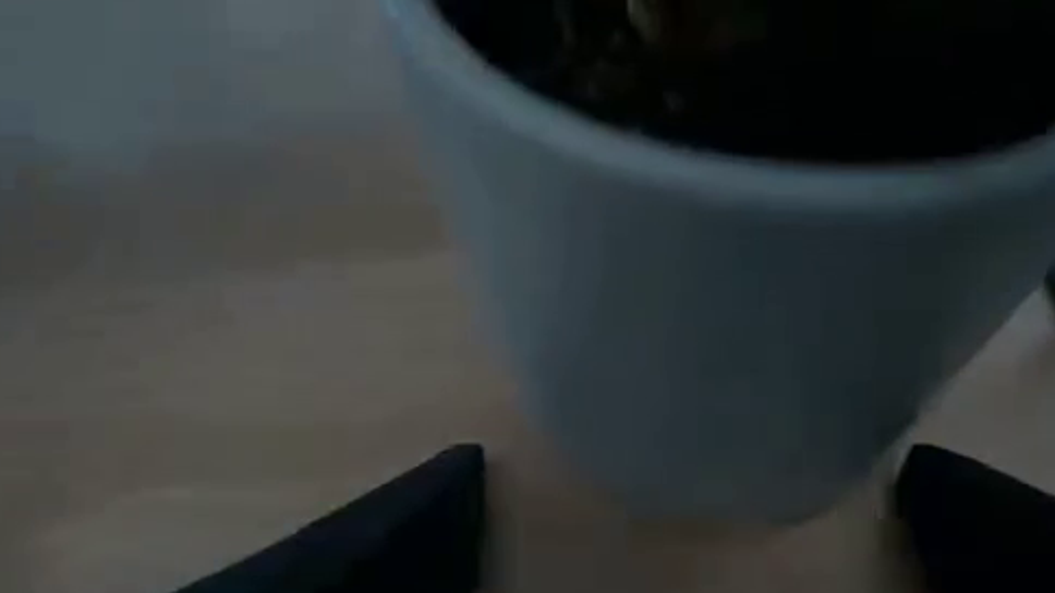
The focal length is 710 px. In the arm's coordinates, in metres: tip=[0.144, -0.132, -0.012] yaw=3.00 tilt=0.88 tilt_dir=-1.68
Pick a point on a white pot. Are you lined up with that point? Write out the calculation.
White pot: at (742, 301)
Going straight down, the gripper lands at: (700, 475)
Gap right in the picture ≈ 0.000 m
Gap up in the picture ≈ -0.007 m (as if seen from straight overhead; perspective puts the point's pixel above the landing spot)
Picture right, in the arm's axes = (cos(yaw), sin(yaw)) = (cos(3.00), sin(3.00)) = (-0.990, 0.141)
Picture up, in the arm's axes = (-sin(yaw), cos(yaw)) = (-0.141, -0.990)
Move = gap right · picture right + gap up · picture up = 0.000 · (-0.990, 0.141) + (-0.007) · (-0.141, -0.990) = (0.001, 0.007) m
New position = tip + move = (0.144, -0.132) + (0.001, 0.007) = (0.145, -0.125) m
Length of the move = √(0.001² + 0.007²) = 0.007 m
Lined up (within 0.02 m)? 0.007 < 0.02, so yes
